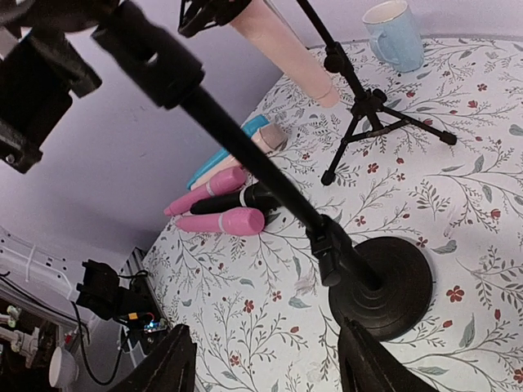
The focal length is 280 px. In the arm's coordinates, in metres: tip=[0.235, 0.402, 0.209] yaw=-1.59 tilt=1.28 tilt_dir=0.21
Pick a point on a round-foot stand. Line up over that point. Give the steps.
Round-foot stand: pixel (389, 310)
Going straight down, the gripper lands at: (394, 363)
Offset right in the picture ≈ 0.009 m
Offset up in the picture ≈ 0.050 m
Picture right, in the arm's axes = (cos(yaw), sin(yaw)) = (cos(-1.59), sin(-1.59)) = (-0.019, -1.000)
Picture up, in the arm's axes = (-sin(yaw), cos(yaw)) = (1.000, -0.019)
Move = offset right · picture right + offset up · picture up = 0.009 · (-0.019, -1.000) + 0.050 · (1.000, -0.019) = (0.050, -0.010) m
Target = tip + move = (0.235, 0.402) + (0.050, -0.010) = (0.285, 0.392) m
Distance to move = √(0.050² + (-0.010)²) = 0.051 m
Already lined up (within 0.02 m)? 0.051 ≥ 0.02, so no
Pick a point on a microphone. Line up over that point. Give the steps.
Microphone: pixel (255, 196)
Going straight down, the gripper lands at: (394, 363)
Offset right in the picture ≈ -0.127 m
Offset up in the picture ≈ 0.255 m
Picture right, in the arm's axes = (cos(yaw), sin(yaw)) = (cos(-1.59), sin(-1.59)) = (-0.019, -1.000)
Picture up, in the arm's axes = (-sin(yaw), cos(yaw)) = (1.000, -0.019)
Move = offset right · picture right + offset up · picture up = -0.127 · (-0.019, -1.000) + 0.255 · (1.000, -0.019) = (0.257, 0.122) m
Target = tip + move = (0.235, 0.402) + (0.257, 0.122) = (0.492, 0.524) m
Distance to move = √(0.257² + 0.122²) = 0.284 m
Already lined up (within 0.02 m)? 0.284 ≥ 0.02, so no
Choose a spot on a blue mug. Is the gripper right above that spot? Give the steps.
Blue mug: pixel (396, 45)
Going straight down, the gripper lands at: (394, 363)
Offset right in the picture ≈ 0.172 m
Offset up in the picture ≈ 0.384 m
Picture right, in the arm's axes = (cos(yaw), sin(yaw)) = (cos(-1.59), sin(-1.59)) = (-0.019, -1.000)
Picture up, in the arm's axes = (-sin(yaw), cos(yaw)) = (1.000, -0.019)
Move = offset right · picture right + offset up · picture up = 0.172 · (-0.019, -1.000) + 0.384 · (1.000, -0.019) = (0.381, -0.179) m
Target = tip + move = (0.235, 0.402) + (0.381, -0.179) = (0.616, 0.223) m
Distance to move = √(0.381² + (-0.179)²) = 0.421 m
Lined up (within 0.02 m)? 0.421 ≥ 0.02, so no
